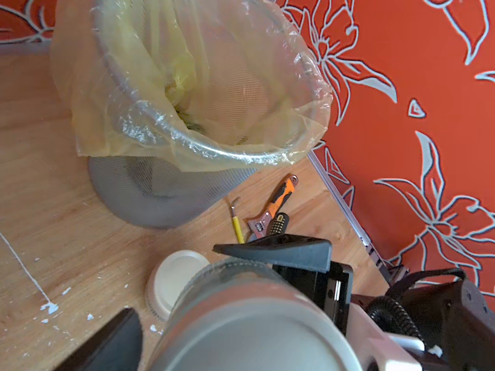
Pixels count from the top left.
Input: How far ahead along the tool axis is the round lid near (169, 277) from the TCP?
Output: 8.7in.
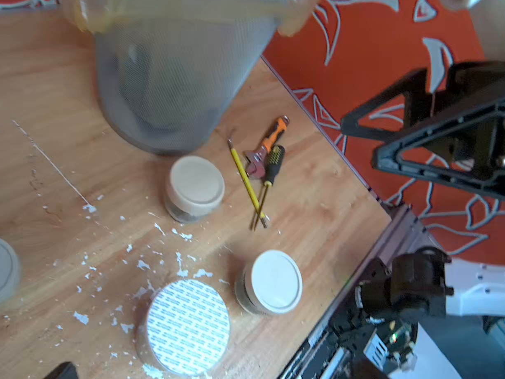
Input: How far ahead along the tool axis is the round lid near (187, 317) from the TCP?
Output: 5.4in.
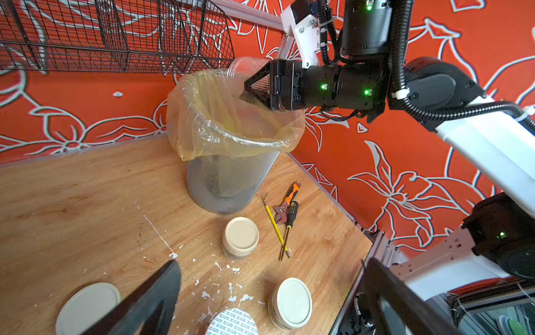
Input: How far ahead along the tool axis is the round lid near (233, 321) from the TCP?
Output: 3.7in.
